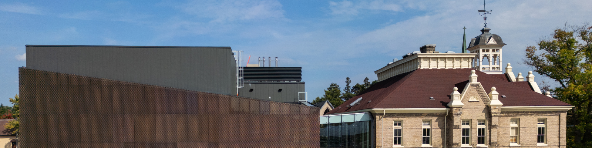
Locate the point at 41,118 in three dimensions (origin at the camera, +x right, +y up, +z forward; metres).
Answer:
(-11.68, -2.03, 18.73)

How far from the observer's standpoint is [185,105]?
19.2 metres

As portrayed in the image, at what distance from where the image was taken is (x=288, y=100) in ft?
124

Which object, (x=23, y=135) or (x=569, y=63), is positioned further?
(x=569, y=63)

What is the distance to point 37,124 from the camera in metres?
18.7

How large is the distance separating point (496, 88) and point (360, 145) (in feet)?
40.2

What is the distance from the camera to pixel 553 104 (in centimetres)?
3058

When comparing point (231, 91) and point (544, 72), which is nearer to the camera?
point (231, 91)

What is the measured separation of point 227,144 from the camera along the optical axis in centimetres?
1980

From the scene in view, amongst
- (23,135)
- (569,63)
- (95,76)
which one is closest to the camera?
(23,135)

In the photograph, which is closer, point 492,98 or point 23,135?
point 23,135

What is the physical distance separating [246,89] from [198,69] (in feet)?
33.8

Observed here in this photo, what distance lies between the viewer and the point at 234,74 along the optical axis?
3175cm

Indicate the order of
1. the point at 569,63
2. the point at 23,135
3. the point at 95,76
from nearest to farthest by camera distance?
the point at 23,135
the point at 95,76
the point at 569,63

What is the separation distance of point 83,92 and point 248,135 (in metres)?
7.91

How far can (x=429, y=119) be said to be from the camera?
29906 millimetres

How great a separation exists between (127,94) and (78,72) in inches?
396

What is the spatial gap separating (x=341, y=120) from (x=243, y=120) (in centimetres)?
1032

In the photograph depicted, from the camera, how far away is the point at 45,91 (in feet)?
62.0

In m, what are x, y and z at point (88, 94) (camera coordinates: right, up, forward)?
(-9.54, -0.96, 18.78)

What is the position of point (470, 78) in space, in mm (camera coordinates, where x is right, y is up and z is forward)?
(12749, -312, 29891)

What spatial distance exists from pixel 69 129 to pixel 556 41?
145 ft

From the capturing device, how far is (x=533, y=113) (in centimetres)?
3041
